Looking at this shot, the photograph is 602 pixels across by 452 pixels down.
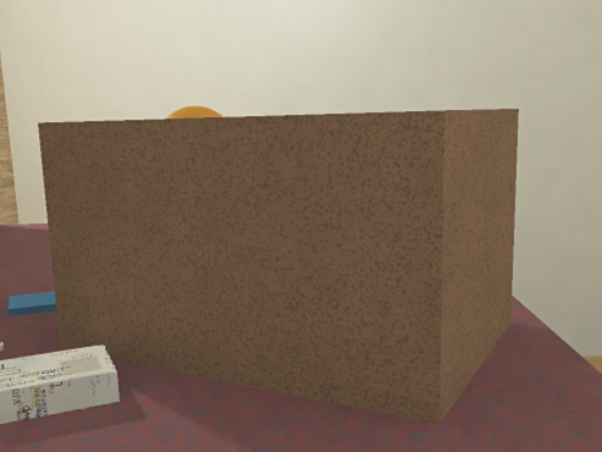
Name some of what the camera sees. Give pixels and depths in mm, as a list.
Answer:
- tile [32,303]: 792 mm
- box [50,384]: 502 mm

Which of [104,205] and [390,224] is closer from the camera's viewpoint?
[390,224]

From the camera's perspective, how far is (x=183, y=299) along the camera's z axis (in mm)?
569

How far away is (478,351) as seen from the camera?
57.3cm

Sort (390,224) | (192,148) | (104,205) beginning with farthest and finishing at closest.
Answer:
(104,205), (192,148), (390,224)

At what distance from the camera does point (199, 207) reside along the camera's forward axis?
0.546 m

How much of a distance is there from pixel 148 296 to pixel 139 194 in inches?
3.53

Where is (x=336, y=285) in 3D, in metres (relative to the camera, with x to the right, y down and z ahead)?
(0.026, 0.044, 0.499)

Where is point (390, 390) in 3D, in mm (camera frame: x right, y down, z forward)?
(66, 121, 491)

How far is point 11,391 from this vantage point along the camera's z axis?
491 millimetres

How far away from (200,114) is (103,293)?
0.638 feet

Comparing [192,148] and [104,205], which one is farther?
[104,205]

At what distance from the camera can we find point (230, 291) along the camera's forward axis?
0.545 meters

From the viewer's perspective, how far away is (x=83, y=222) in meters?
0.611

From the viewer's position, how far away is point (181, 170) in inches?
21.62

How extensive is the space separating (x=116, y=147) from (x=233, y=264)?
5.87 inches

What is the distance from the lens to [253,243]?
52.7 cm

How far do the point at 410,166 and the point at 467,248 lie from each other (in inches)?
3.87
